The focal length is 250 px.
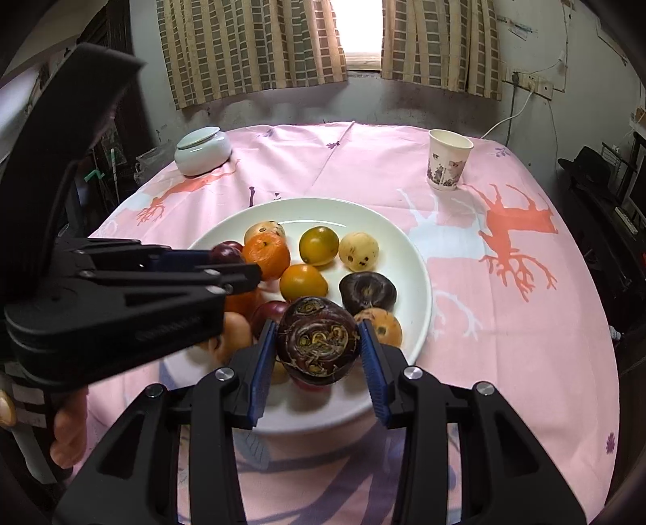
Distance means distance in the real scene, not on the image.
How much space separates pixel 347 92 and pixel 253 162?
0.71 meters

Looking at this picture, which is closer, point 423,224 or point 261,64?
point 423,224

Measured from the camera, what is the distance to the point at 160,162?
92.6 cm

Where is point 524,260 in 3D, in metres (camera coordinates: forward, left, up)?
(0.223, -0.245, 0.004)

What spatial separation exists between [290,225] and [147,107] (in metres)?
1.68

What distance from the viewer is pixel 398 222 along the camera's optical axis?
304 mm

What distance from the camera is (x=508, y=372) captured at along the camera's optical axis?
152mm

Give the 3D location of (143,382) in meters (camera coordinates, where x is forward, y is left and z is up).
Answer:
(0.184, 0.180, -0.121)

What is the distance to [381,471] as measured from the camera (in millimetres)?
127

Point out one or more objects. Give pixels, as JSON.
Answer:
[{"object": "dark brown water chestnut", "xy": [317, 339]}]

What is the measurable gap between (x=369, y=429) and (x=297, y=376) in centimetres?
9.7

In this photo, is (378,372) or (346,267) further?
(346,267)

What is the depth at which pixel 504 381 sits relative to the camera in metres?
0.15

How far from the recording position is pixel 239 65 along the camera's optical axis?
2.746ft

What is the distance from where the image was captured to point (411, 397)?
68 mm

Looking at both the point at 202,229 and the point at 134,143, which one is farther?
the point at 134,143

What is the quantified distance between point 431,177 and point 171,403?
0.41 m

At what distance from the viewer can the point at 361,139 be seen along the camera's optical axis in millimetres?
496
